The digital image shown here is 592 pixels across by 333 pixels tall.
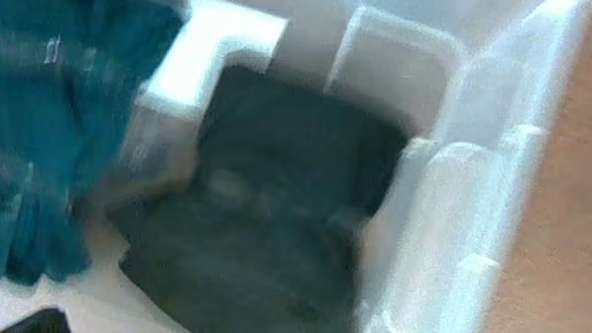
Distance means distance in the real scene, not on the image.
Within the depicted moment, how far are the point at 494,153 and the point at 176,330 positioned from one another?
0.23m

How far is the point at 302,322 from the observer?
0.861ft

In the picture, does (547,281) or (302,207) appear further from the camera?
(547,281)

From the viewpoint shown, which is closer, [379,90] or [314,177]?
[314,177]

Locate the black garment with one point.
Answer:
[266,213]

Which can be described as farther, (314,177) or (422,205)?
(422,205)

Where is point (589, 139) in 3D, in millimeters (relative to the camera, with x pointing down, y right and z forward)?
(-17, 186, 316)

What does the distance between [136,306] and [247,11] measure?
0.661 ft

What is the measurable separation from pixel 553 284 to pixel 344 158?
16.6 centimetres

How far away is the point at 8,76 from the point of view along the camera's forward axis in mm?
263

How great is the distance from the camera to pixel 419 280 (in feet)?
1.04

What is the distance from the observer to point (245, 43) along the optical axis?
33.2 cm

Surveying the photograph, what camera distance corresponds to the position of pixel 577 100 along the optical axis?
1.043ft

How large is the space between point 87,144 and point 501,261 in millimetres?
249

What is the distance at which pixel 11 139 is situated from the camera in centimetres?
26.5

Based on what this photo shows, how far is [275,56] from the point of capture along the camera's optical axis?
1.084 ft

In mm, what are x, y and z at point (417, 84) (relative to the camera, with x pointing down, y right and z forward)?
(-52, 78, 321)

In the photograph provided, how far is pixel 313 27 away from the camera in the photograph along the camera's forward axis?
32.9 centimetres
